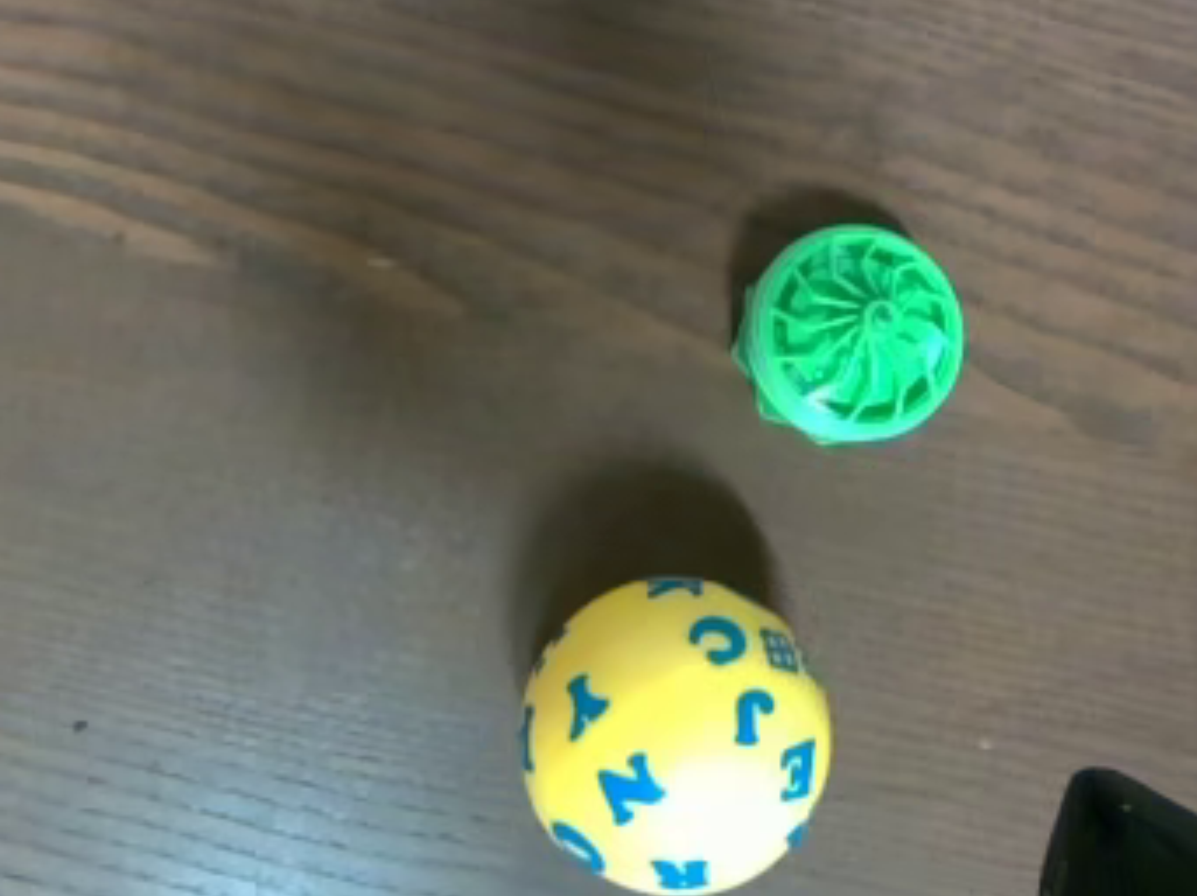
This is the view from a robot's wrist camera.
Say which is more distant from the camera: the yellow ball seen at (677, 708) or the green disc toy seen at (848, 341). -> The green disc toy
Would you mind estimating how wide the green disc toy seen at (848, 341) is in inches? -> 2.0 inches
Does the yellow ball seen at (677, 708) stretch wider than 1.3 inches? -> Yes
